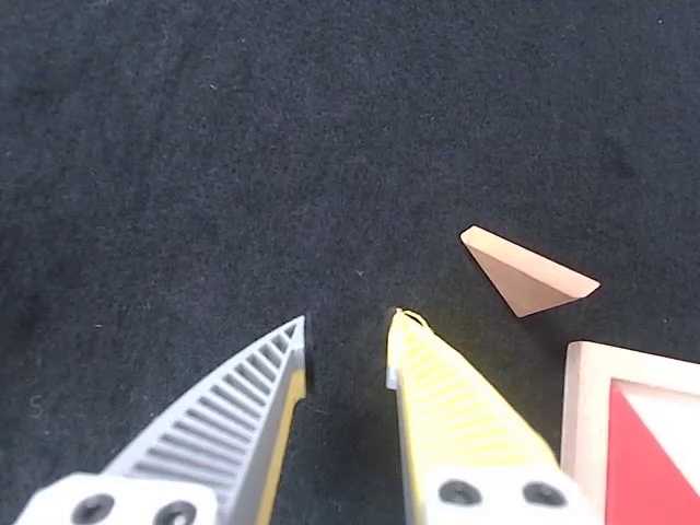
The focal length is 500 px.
**Question:** Determine the additional camera distance of the point at (661, 80) over the point at (166, 129). No need to be exact.
**Answer:** 1 inch

**Question:** Determine the additional camera distance of the point at (318, 60) over the point at (211, 486). No need to be exact.
**Answer:** 4 inches

**Question:** From the viewpoint of this shot, is the point at (352, 155) under 3 inches away?
**Answer:** No

**Question:** How far back from the lens is the point at (404, 95)? No need to be exact.
**Answer:** 7 inches

**Question:** How far is the point at (661, 80) to the point at (211, 486)? No need to be exact.
**Answer:** 9 inches

